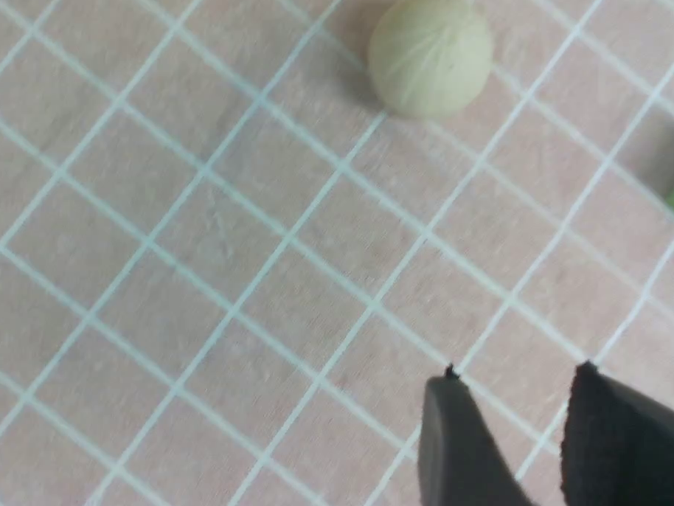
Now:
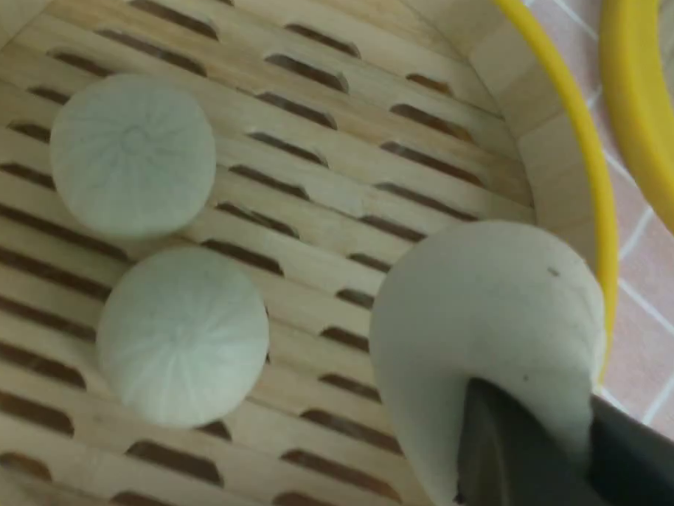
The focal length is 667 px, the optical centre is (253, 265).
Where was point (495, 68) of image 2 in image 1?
out of view
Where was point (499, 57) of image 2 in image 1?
out of view
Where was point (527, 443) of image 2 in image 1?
on the gripper
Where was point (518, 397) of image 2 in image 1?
on the gripper
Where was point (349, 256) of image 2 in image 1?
out of view
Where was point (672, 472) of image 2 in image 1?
on the gripper
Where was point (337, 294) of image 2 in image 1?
out of view
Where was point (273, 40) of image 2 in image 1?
out of view
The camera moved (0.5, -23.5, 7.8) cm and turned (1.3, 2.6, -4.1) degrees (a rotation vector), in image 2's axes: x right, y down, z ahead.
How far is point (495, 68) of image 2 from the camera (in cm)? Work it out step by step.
In image 1: out of view, so can't triangulate
Estimated depth: about 23.7 cm
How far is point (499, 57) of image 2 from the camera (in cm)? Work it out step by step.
In image 1: out of view, so can't triangulate
Estimated depth: about 23.4 cm
